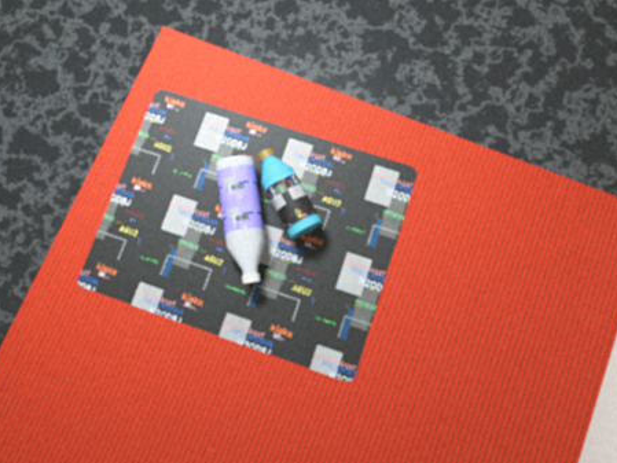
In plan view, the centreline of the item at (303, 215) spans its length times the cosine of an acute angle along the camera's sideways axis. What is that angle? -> 62°
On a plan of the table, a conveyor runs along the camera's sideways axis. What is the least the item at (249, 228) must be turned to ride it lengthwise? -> 81°
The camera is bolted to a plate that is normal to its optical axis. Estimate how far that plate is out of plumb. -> 82°
